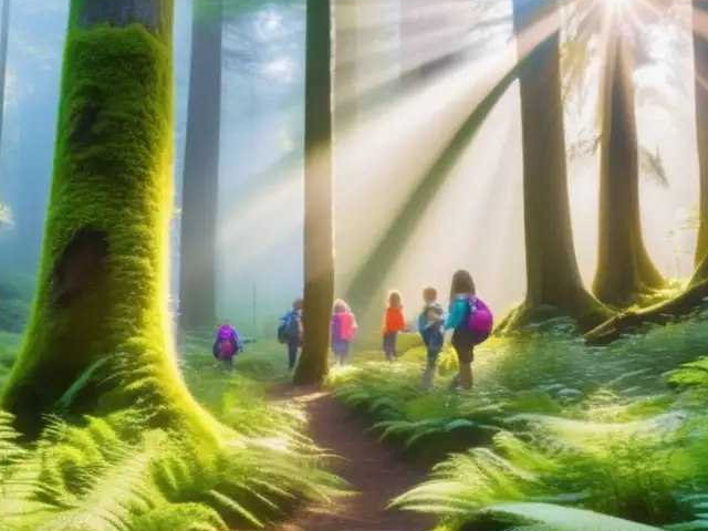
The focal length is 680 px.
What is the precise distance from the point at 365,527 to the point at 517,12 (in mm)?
10955

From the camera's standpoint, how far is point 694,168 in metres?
40.8

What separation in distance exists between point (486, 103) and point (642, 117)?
347 inches

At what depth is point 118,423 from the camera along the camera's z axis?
4150mm

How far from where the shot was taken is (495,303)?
4145 cm

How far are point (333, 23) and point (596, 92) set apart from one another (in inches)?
349

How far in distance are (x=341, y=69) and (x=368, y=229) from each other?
462 centimetres

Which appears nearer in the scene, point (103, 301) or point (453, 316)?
point (103, 301)

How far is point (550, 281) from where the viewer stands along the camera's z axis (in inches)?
455

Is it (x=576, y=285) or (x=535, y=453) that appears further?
(x=576, y=285)

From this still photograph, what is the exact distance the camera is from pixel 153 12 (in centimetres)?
559

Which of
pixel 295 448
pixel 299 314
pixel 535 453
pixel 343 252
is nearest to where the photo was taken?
pixel 535 453

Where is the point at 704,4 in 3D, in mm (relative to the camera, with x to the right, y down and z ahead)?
(5262, -3894, 10415)

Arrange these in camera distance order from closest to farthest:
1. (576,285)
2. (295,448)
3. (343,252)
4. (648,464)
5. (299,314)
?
(648,464), (295,448), (576,285), (299,314), (343,252)

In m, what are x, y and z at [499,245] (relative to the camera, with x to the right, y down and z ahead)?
(7.73, -1.04, 36.16)

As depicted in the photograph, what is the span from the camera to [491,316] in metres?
9.22

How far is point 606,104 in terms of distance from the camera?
13.9 metres

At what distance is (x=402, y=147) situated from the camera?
65.7 ft

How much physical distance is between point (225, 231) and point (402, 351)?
39.8 meters

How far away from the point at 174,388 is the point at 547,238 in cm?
841

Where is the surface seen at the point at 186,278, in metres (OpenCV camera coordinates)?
(-4.88, 0.40, 19.92)

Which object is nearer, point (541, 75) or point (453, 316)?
point (453, 316)

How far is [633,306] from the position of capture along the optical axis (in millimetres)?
11067
